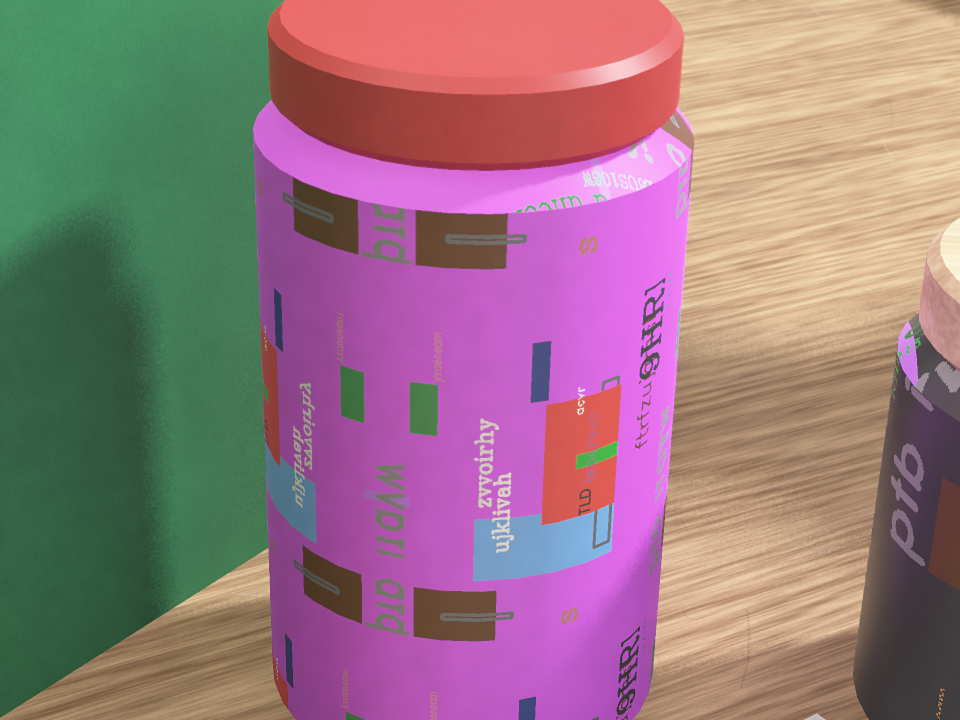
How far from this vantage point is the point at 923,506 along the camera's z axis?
32.8 cm

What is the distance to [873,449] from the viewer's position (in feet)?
1.508

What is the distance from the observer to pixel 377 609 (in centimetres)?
32.6

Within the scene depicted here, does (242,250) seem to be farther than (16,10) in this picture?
Yes

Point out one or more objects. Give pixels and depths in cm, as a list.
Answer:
- jar (469,352): 29.9 cm

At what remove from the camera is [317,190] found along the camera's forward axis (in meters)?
0.296

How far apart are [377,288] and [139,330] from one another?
8.1 cm

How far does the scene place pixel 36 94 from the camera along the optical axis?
32.3 cm

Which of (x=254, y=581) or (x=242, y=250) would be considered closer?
(x=242, y=250)

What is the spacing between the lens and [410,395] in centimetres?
30.4

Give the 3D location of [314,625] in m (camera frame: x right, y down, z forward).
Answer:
(-0.029, 0.047, 0.337)

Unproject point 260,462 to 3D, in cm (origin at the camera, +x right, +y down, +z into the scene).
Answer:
(-4.7, 2.2, 40.4)

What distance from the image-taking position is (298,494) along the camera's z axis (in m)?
0.328

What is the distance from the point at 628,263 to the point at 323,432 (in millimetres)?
59

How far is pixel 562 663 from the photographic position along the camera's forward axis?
0.332 metres

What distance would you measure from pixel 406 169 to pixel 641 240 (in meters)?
0.040

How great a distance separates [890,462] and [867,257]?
0.757ft

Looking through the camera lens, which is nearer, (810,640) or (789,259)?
(810,640)
